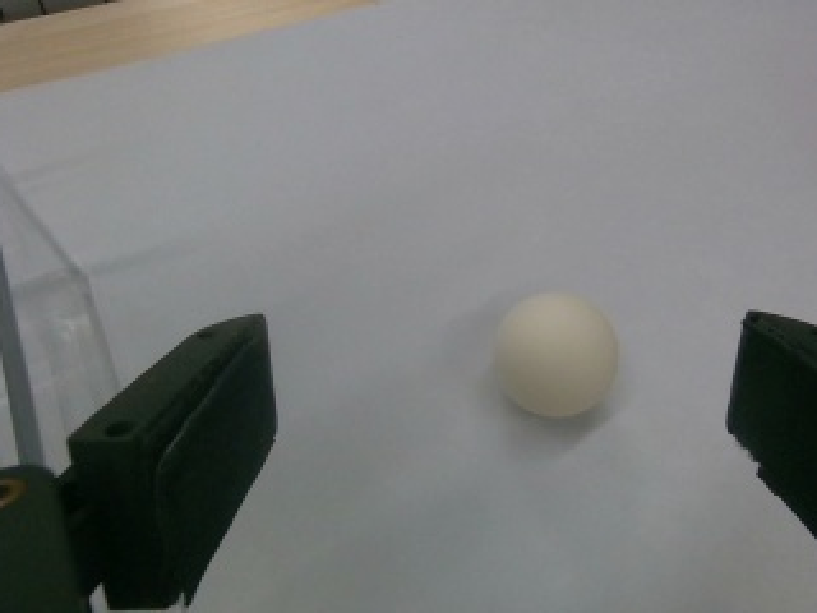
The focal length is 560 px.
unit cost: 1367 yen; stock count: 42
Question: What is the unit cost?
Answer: 1367 yen

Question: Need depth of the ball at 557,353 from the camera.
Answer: Approx. 6.5 inches.

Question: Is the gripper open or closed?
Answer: The gripper is open, with a wide gap between its jaws.

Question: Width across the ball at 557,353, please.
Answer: Approx. 1.5 inches.

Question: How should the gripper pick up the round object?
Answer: Center the jaws, then close gently.

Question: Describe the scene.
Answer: A cream-colored ball rests on a plain, light grey surface between two dark gripper jaws. A clear, transparent object is partly visible at the left edge, and a strip of light wood-like material shows at the top left.

